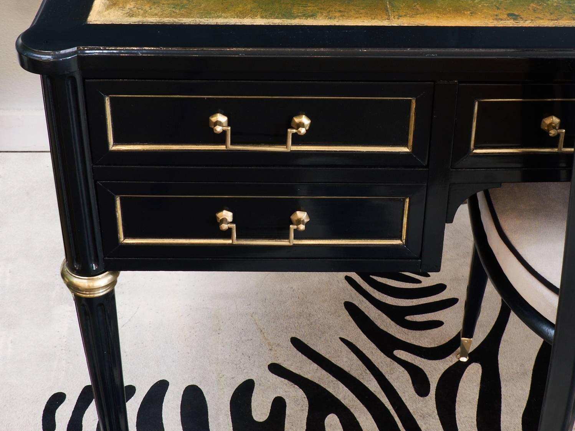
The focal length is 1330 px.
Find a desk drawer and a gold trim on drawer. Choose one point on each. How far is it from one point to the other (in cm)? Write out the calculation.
Desk drawer: at (259, 121), depth ≈ 154.3 cm
Gold trim on drawer: at (264, 146), depth ≈ 155.7 cm
Gap across the image ≈ 2.9 cm
Depth gap = 155.7 − 154.3 = 1.4 cm
Total distance = √(gap across the image² + depth gap²) = √(2.9² + 1.4²) = 3.2 cm
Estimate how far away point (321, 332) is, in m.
2.12
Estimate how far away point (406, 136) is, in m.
1.56
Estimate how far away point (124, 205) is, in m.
1.59
